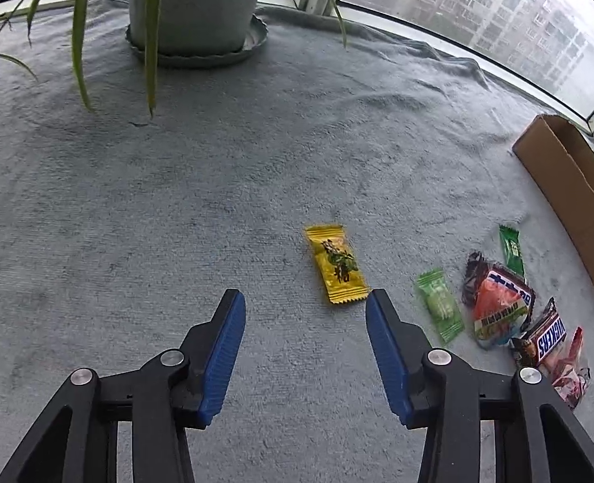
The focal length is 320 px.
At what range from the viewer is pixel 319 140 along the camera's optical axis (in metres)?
0.234

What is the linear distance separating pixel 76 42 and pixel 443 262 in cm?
28.7

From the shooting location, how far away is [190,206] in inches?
7.15

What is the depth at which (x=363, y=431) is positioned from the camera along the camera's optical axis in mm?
142

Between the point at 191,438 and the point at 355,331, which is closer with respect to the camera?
the point at 191,438

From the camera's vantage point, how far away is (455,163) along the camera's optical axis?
0.273m

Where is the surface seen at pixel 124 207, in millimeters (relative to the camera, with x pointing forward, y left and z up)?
(169, 103, 19)

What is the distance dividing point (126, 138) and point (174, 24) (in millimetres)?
109

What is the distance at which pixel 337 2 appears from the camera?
0.371m

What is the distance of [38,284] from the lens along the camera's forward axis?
0.132 metres

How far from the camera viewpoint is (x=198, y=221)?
0.178 m

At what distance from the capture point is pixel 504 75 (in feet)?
1.536

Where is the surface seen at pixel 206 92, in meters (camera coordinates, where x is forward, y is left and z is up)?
(0.234, 0.075, 0.121)

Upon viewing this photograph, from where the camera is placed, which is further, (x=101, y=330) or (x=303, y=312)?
(x=303, y=312)

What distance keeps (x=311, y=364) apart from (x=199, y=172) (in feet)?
0.439

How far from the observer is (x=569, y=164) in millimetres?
258

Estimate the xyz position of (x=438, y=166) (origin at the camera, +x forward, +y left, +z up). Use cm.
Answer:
(26.4, -12.9, 6.7)

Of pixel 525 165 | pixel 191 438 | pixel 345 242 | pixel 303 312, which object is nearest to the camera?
pixel 191 438

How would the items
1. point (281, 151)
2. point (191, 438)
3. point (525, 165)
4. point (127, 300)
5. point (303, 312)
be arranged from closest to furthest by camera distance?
1. point (191, 438)
2. point (127, 300)
3. point (303, 312)
4. point (281, 151)
5. point (525, 165)

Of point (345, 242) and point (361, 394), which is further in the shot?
point (345, 242)

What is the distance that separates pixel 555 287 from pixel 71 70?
1.675 feet

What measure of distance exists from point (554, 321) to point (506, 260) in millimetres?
69

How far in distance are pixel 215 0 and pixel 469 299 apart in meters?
0.298
